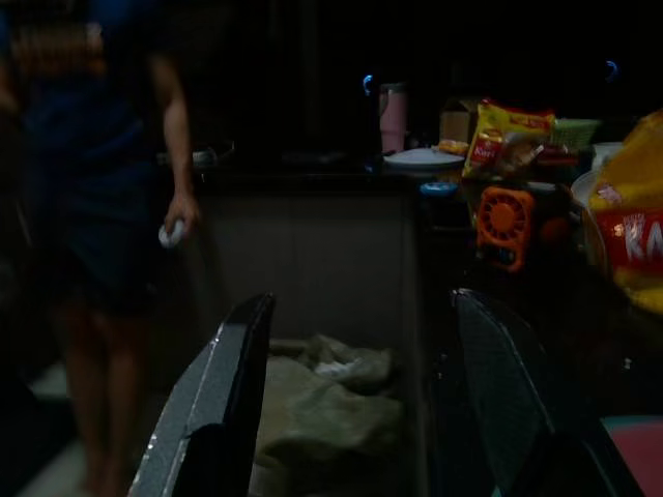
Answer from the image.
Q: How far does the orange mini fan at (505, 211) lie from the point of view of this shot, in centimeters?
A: Around 42.7 centimeters.
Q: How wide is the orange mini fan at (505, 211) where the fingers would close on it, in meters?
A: It's about 0.059 meters across.
